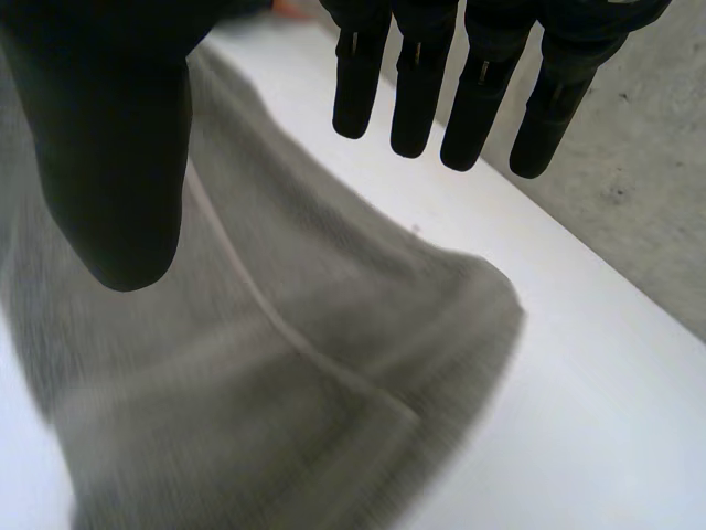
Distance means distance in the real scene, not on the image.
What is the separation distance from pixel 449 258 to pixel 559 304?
0.420 feet

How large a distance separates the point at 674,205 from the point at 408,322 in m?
0.43

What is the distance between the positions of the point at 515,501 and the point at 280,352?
0.15 m

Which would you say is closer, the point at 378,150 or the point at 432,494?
the point at 432,494

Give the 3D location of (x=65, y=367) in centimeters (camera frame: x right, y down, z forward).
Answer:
(-12.3, 4.6, 18.7)

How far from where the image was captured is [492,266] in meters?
0.41

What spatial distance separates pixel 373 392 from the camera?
9.68 inches

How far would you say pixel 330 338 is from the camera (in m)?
0.26

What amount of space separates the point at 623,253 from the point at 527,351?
326 mm

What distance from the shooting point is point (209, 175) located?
327 mm

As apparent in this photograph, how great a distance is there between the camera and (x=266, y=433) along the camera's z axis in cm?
20.3

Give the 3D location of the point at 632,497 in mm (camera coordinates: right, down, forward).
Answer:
(179, 149, 272)

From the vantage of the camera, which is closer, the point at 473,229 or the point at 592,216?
the point at 473,229

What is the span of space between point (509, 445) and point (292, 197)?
0.770ft

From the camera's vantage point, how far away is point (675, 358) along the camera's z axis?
452mm

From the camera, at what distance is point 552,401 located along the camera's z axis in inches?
12.08

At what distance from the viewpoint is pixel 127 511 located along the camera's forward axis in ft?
0.52

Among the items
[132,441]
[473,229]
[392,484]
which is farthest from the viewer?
[473,229]

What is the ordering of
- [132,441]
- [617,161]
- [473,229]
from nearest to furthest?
[132,441] < [473,229] < [617,161]

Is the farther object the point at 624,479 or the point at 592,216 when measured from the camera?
the point at 592,216

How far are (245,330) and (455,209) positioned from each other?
0.30 metres

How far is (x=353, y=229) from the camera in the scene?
0.36 metres

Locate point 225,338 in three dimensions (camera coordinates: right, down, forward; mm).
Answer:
(-66, 41, 231)
